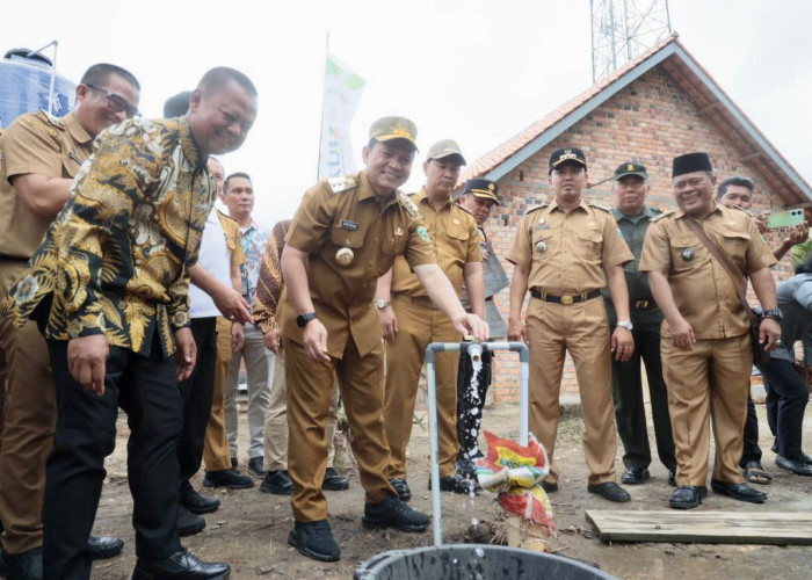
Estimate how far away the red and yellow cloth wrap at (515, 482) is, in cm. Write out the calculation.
Endpoints: (484, 431), (551, 533)
Actual size ≈ 42.0 cm
Apparent size = √((551 − 484)² + (533 − 431)²) = 122 px
Focal length ≈ 570 px
Depth = focal length × actual size / apparent size = 570 × 42.0 / 122 = 196.2 cm
